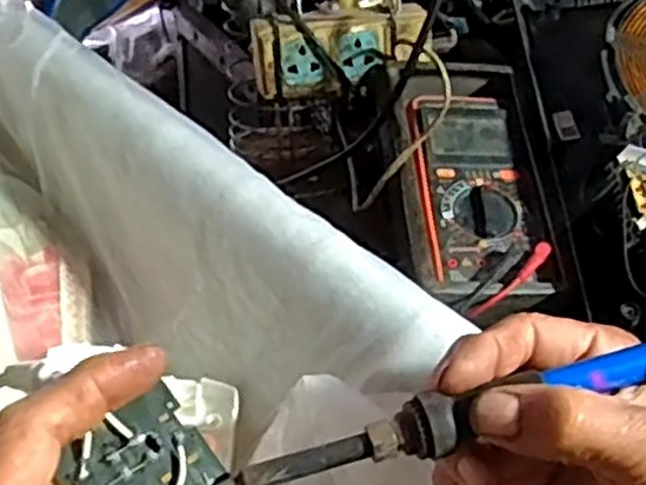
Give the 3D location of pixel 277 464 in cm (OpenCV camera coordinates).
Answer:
(-1.4, 7.1, 26.5)

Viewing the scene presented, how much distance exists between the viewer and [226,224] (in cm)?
40.7

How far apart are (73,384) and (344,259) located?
0.534 ft

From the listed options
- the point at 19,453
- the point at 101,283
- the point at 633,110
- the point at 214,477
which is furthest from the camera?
the point at 633,110

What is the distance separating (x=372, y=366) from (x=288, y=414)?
4.1 cm

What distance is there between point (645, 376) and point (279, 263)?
0.177 m

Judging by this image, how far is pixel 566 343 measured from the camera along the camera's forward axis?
0.961 ft

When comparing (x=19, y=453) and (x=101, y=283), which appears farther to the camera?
(x=101, y=283)

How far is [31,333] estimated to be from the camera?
43.7 cm

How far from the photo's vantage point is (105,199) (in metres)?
0.454

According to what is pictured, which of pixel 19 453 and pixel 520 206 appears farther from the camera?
pixel 520 206

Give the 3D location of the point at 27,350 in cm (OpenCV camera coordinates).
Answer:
(-14.5, 5.4, 43.0)

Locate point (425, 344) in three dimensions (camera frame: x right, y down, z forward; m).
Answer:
(0.045, 0.044, 0.349)

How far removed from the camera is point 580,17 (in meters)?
0.652

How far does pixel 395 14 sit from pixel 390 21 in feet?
0.034

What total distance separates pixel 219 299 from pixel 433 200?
19.7 cm

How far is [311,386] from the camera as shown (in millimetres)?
337

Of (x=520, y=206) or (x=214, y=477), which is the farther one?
(x=520, y=206)

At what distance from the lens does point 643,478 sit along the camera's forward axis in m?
0.252

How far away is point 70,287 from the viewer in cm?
46.1

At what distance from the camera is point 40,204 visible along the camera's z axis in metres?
0.507

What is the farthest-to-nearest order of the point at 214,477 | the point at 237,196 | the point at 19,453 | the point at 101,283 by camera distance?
the point at 101,283, the point at 237,196, the point at 214,477, the point at 19,453

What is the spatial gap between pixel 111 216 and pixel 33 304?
0.060 meters
